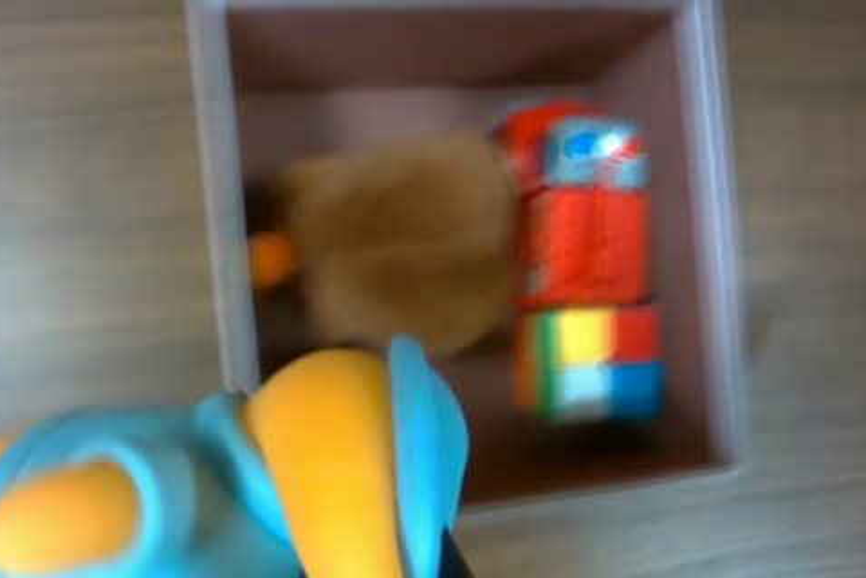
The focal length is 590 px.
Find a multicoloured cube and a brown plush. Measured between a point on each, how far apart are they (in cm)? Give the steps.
Multicoloured cube: at (590, 345), depth ≈ 26.2 cm
Brown plush: at (397, 210), depth ≈ 21.9 cm
Offset in the image plane ≈ 10.1 cm
Depth offset = 26.2 - 21.9 = 4.3 cm
Total distance = √(offset in the image plane² + depth offset²) = √(10.1² + 4.3²) = 11.0 cm
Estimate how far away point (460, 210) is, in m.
0.224
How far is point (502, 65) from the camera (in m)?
0.283
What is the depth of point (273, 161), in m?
0.286
